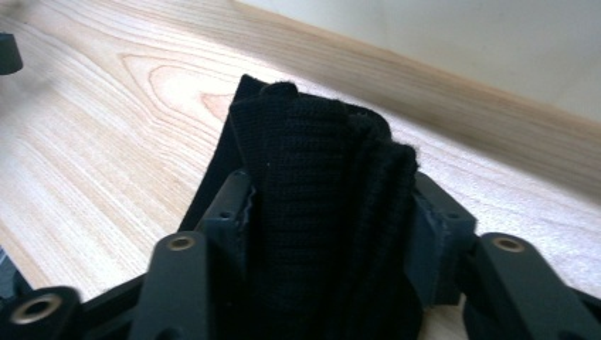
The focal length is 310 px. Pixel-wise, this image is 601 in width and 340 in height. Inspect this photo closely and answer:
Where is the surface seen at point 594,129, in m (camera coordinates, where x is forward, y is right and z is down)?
(0.097, 0.094, -0.013)

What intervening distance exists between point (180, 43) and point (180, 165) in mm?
72

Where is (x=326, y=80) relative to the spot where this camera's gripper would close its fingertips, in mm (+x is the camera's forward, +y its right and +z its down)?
(21, 3, -48)

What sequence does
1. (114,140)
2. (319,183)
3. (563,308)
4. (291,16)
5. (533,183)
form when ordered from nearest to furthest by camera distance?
1. (563,308)
2. (319,183)
3. (533,183)
4. (291,16)
5. (114,140)

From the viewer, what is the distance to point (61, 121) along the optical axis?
18.4cm

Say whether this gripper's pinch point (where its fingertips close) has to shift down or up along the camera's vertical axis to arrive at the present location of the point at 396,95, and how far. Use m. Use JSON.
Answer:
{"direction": "up", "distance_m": 0.038}

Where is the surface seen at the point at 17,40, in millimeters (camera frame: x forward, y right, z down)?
(226, -207, -96)

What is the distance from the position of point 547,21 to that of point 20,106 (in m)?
0.27

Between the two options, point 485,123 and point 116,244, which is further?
point 116,244

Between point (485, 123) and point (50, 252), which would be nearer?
point (485, 123)

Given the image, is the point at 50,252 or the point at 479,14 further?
the point at 50,252

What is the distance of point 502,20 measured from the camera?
3.05 inches

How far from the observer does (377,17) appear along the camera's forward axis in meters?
0.10

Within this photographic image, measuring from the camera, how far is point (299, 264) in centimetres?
7.4

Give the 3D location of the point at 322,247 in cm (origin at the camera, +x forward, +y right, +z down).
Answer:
(7.5, 0.6, 1.9)

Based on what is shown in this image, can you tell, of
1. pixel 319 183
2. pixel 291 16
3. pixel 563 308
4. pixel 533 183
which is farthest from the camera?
pixel 291 16

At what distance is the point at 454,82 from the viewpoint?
0.12 metres

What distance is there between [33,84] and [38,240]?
11.0 centimetres

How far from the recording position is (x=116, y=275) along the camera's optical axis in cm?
14.0

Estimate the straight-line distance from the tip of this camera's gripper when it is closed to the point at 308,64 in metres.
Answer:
0.06

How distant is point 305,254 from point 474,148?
0.243ft

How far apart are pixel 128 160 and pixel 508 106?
0.17 m

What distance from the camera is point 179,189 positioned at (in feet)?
0.47

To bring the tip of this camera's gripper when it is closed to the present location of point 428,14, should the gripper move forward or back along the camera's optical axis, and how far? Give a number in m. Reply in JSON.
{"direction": "back", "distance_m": 0.022}

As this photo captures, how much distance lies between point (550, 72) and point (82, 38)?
0.25 meters

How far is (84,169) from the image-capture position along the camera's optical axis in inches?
6.55

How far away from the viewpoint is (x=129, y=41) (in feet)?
0.60
